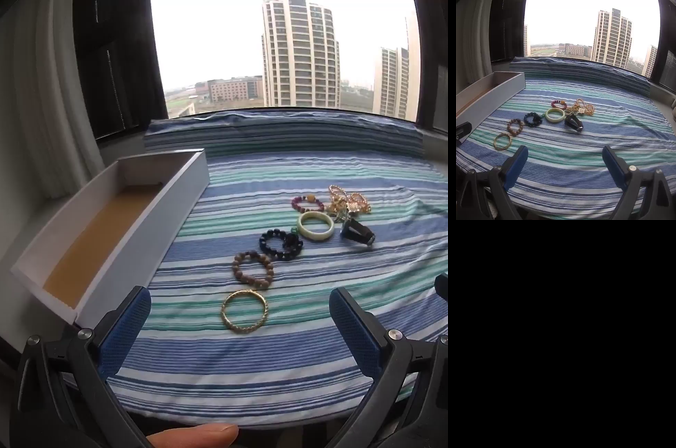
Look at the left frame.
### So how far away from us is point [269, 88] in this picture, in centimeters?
roughly 75.3 cm

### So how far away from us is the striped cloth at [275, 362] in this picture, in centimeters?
roughly 22.4 cm

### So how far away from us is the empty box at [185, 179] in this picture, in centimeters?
roughly 46.4 cm

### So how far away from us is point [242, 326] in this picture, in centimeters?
roughly 27.3 cm

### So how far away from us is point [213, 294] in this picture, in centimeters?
roughly 32.2 cm

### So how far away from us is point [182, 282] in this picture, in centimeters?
roughly 34.9 cm

